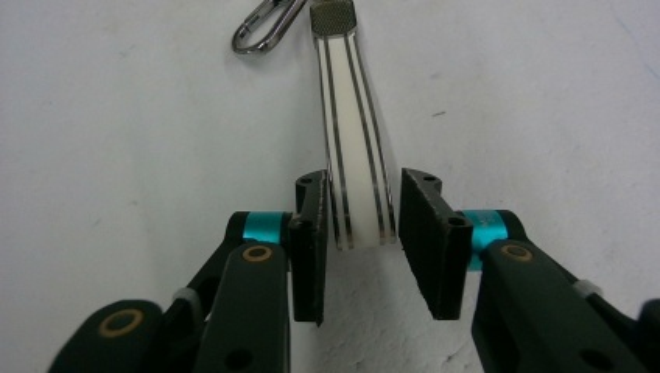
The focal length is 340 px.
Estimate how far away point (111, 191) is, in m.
0.122
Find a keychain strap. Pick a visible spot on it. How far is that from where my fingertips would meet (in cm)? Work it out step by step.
Where the fingertips would meet: at (356, 205), depth ≈ 11.2 cm
Keychain strap: at (354, 170), depth ≈ 9.0 cm
Ahead = object depth − fingertip depth = 9.0 − 11.2 = -2.2 cm
Right of the fingertips ≈ -0.2 cm
Down from the fingertips ≈ -1.1 cm
Total distance = √(ahead² + right² + down²) = √((-2.2)² + (-0.2)² + (-1.1)²) = 2.5 cm
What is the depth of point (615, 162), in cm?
11.3
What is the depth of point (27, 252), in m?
0.119
